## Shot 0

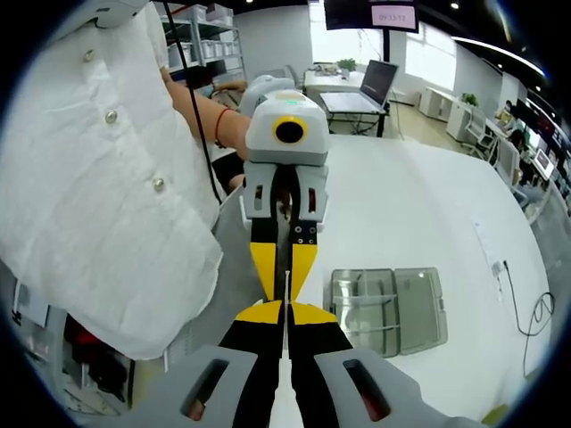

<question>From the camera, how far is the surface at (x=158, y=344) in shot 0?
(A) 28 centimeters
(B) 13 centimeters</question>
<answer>B</answer>
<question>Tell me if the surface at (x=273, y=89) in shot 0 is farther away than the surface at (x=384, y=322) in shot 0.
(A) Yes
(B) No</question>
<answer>B</answer>
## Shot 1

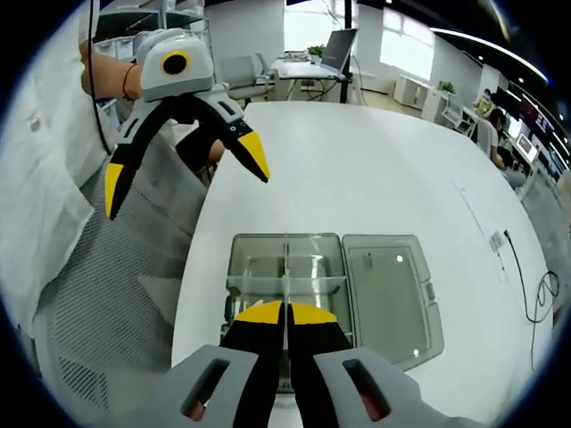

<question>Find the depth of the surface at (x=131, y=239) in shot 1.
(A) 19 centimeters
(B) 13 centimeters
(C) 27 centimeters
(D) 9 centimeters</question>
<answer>A</answer>
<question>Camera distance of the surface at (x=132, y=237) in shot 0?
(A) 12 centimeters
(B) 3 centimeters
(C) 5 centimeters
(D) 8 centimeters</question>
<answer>A</answer>
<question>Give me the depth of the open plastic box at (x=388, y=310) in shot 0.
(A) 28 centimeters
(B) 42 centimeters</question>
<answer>A</answer>
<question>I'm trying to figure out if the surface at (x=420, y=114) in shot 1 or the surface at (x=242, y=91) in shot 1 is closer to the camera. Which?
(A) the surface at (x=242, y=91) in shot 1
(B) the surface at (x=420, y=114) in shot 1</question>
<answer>A</answer>
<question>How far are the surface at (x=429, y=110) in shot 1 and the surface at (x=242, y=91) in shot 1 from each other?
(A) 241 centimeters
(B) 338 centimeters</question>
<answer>B</answer>
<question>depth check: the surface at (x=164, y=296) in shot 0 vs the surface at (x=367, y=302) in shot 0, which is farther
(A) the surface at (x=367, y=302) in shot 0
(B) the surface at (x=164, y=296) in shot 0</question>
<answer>A</answer>
